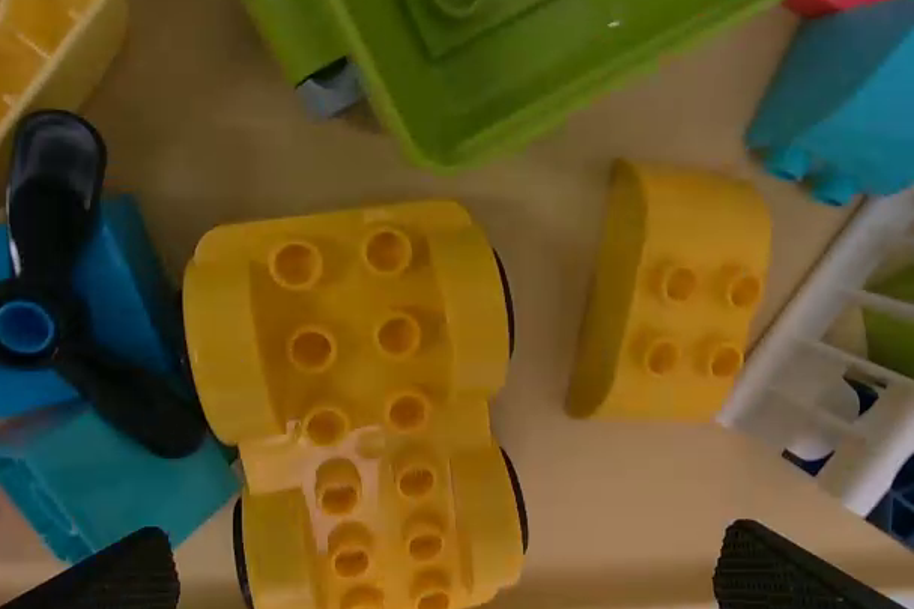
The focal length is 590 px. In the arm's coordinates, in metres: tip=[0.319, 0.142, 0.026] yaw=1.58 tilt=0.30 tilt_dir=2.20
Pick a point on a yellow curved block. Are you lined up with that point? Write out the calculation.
Yellow curved block: pixel (696, 293)
Going straight down, the gripper lands at: (411, 465)
Error right in the picture ≈ 0.064 m
Error up in the picture ≈ 0.034 m
Picture right, in the arm's axes = (cos(yaw), sin(yaw)) = (cos(1.58), sin(1.58)) = (-0.009, 1.000)
Picture up, in the arm's axes = (-sin(yaw), cos(yaw)) = (-1.000, -0.009)
Move = error right × picture right + error up × picture up = 0.064 × (-0.009, 1.000) + 0.034 × (-1.000, -0.009) = (-0.035, 0.064) m
New position = tip + move = (0.319, 0.142) + (-0.035, 0.064) = (0.284, 0.206) m
Length of the move = √((-0.035)² + 0.064²) = 0.073 m
Lined up (within 0.02 m)? 0.073 ≥ 0.02, so no
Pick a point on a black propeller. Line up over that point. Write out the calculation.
Black propeller: pixel (56, 265)
Going straight down, the gripper lands at: (411, 465)
Error right in the picture ≈ -0.059 m
Error up in the picture ≈ 0.046 m
Picture right, in the arm's axes = (cos(yaw), sin(yaw)) = (cos(1.58), sin(1.58)) = (-0.009, 1.000)
Picture up, in the arm's axes = (-sin(yaw), cos(yaw)) = (-1.000, -0.009)
Move = error right × picture right + error up × picture up = -0.059 × (-0.009, 1.000) + 0.046 × (-1.000, -0.009) = (-0.045, -0.059) m
New position = tip + move = (0.319, 0.142) + (-0.045, -0.059) = (0.274, 0.083) m
Length of the move = √((-0.045)² + (-0.059)²) = 0.074 m
Lined up already (within 0.02 m)? 0.074 ≥ 0.02, so no
